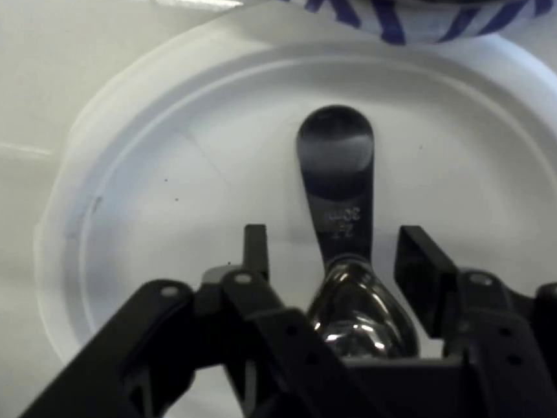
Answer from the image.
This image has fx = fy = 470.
The silver spoon at 341,160 has a depth from the camera of 17.6 cm.
Seen from the camera, the white plate at 481,186 lies at a depth of 18.6 cm.
Of point 116,345 and point 206,146, the camera is farther from point 206,146.
Given point 15,281 and point 261,227, the farther one from the lens is point 15,281.
The white plate at 481,186 and point 457,258 are 3.3 cm apart.
Measured point to point, point 15,281 and the silver spoon at 341,160 are 15.1 cm apart.
The vector from point 45,180 to point 261,227 has a length of 9.2 cm.
The camera sees point 391,165 at a depth of 18.2 cm.
